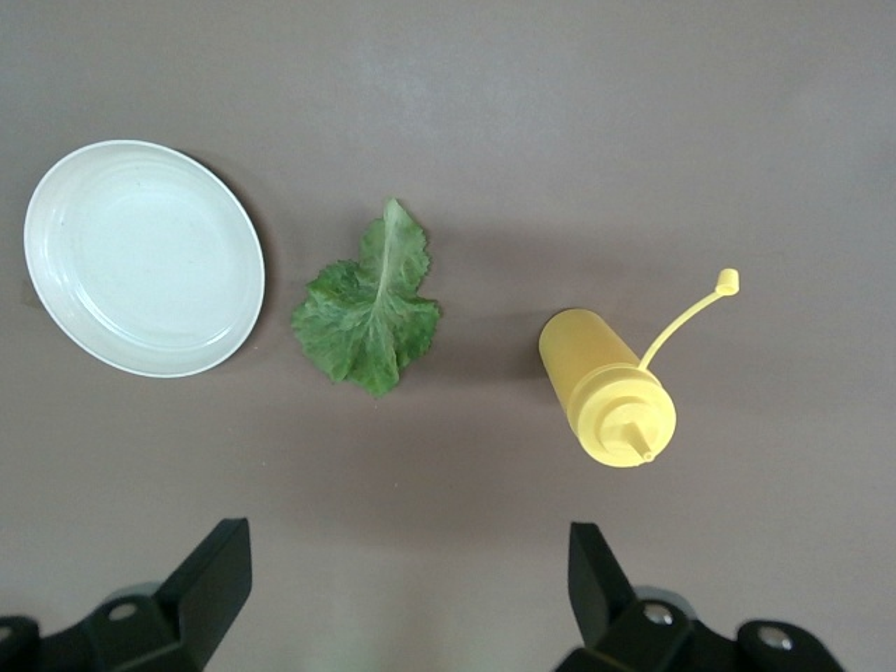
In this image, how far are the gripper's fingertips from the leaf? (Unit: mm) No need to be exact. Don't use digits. three hundred twenty-one millimetres
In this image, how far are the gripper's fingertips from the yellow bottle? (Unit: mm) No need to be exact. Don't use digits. one hundred ninety-seven millimetres
